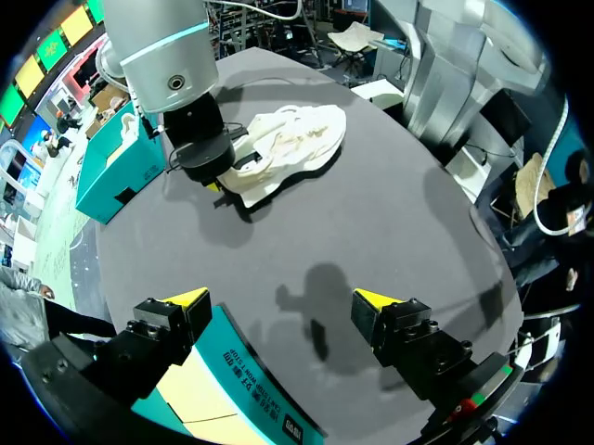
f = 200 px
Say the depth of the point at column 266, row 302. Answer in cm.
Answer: 32.5
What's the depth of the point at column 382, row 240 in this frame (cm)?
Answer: 34.4
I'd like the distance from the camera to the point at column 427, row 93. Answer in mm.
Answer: 468
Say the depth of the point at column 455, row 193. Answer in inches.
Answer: 14.2
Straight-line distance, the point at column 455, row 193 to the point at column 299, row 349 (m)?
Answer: 0.500
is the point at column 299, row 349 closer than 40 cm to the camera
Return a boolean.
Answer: True
